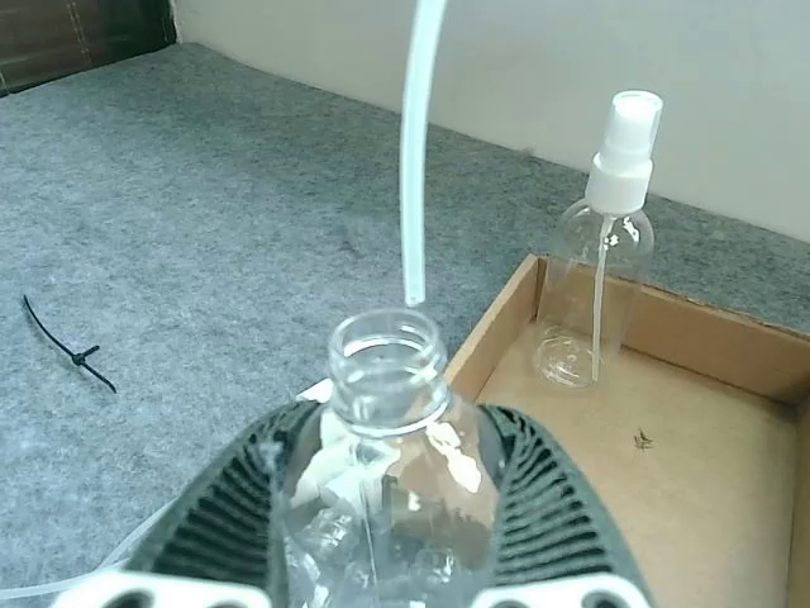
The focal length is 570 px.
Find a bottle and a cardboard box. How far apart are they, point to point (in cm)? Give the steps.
Bottle: pixel (600, 256), depth ≈ 23.7 cm
Cardboard box: pixel (706, 500), depth ≈ 24.2 cm
Difference in the image plane ≈ 11.3 cm
Depth difference = 24.2 − 23.7 = 0.5 cm
Straight-line distance = √(difference in the image plane² + depth difference²) = √(11.3² + 0.5²) = 11.3 cm
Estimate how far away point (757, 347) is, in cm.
27.2
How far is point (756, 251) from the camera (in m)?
0.38
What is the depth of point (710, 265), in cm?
36.6
